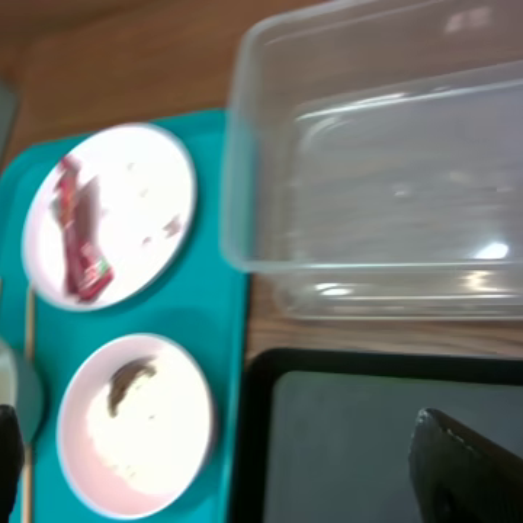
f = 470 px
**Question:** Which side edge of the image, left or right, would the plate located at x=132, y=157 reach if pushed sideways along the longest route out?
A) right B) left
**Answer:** A

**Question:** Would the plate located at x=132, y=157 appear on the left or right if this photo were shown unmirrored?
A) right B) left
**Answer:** B

